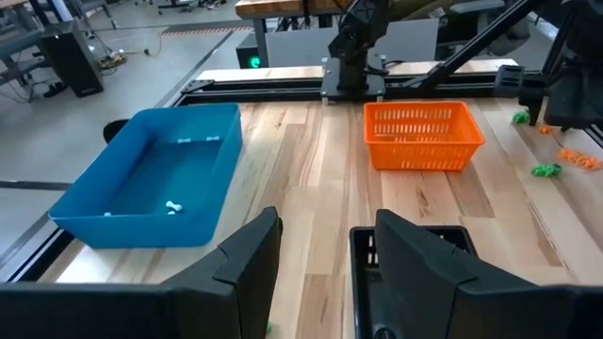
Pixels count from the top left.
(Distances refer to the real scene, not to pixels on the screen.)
Q: Estimate the distance that separates the spot at (x=203, y=26) and the spot at (x=119, y=272).
A: About 4.87 meters
Q: how far away is the spot at (x=59, y=192) from the spot at (x=69, y=46)
A: About 1.73 meters
Q: what is distance between the spot at (x=326, y=280) and the spot at (x=487, y=153)
A: About 0.32 meters
Q: Give the depth of the spot at (x=59, y=192) relative to the camera.
A: About 1.90 meters
Q: What's the depth to the spot at (x=69, y=46)?
A: About 2.82 meters
